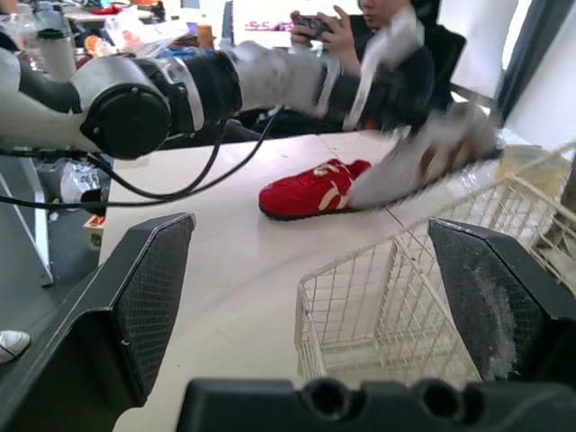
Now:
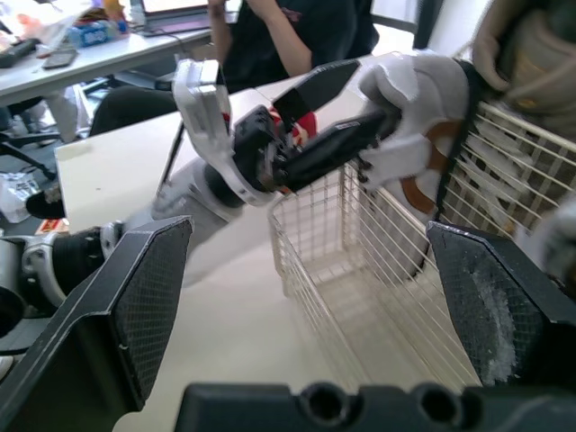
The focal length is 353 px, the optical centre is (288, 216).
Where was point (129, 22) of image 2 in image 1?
[216, 51]
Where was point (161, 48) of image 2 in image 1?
hidden
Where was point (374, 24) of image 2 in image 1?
[451, 92]
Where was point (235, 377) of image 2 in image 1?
out of view
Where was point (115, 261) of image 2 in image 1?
on the gripper
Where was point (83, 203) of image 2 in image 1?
[123, 217]
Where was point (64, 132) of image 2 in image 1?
hidden
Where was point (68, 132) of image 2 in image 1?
hidden
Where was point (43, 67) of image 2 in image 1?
hidden
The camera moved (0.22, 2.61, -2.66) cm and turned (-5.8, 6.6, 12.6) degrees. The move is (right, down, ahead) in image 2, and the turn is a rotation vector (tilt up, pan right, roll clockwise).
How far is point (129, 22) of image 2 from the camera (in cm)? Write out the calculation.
In image 1: (216, 51)
Lens distortion: small
Without the rotation = (216, 51) rotated by (5.8, -6.6, -12.6) degrees = (125, 25)
Disparity in x = 125 - 129 = -4 px, too small to triangulate
Depth ~ 125.2 cm
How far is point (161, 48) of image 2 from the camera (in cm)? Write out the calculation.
In image 1: hidden, so can't triangulate
Depth ~ 105.1 cm
